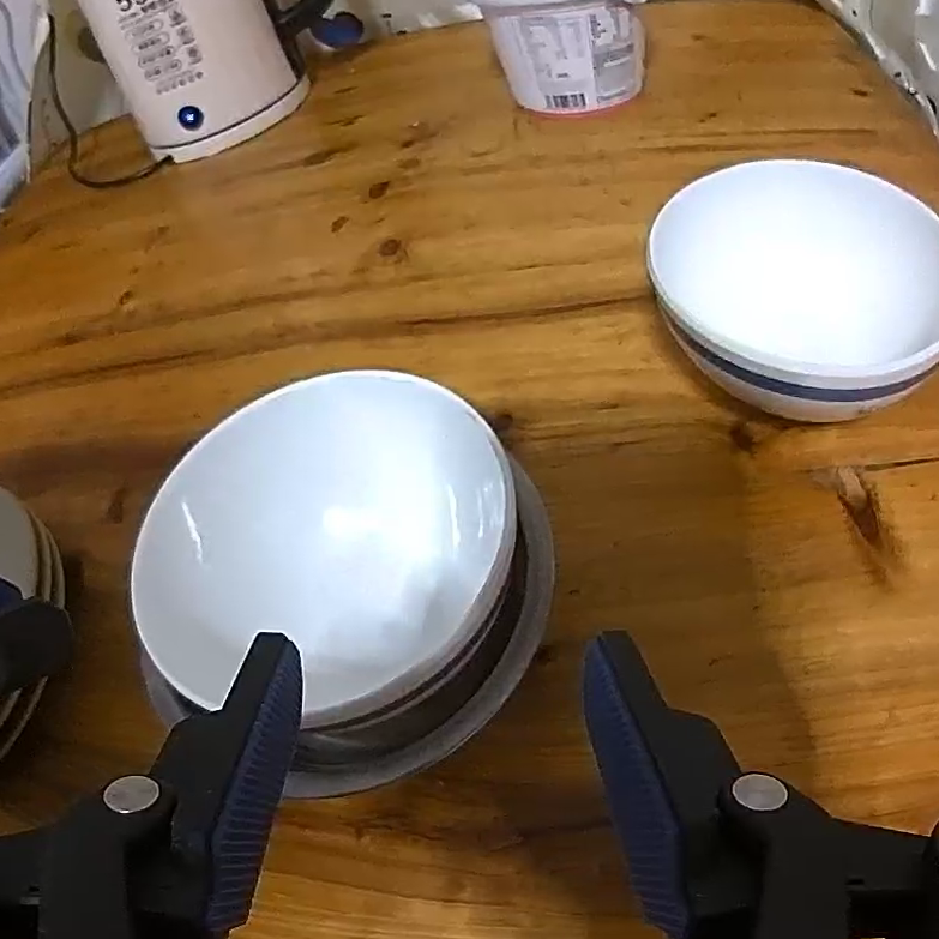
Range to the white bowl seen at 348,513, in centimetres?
roughly 23cm
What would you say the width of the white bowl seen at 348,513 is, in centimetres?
roughly 11cm
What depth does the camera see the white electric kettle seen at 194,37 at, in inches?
roughly 18in
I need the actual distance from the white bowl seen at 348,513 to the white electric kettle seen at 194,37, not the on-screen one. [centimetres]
roughly 42cm
